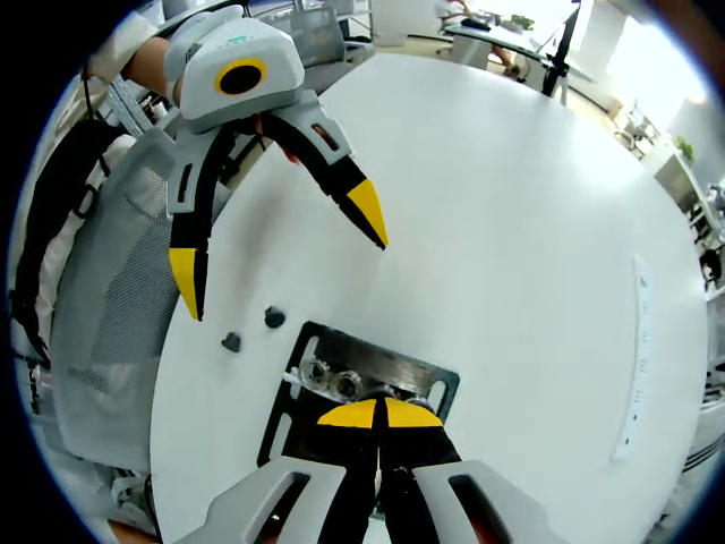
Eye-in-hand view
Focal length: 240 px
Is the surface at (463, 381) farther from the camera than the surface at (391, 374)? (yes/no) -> yes
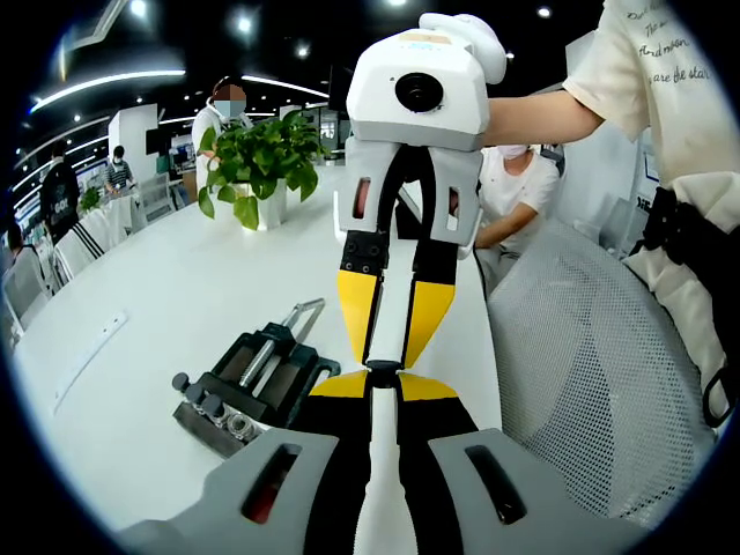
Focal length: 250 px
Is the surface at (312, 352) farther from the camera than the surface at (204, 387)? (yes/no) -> yes
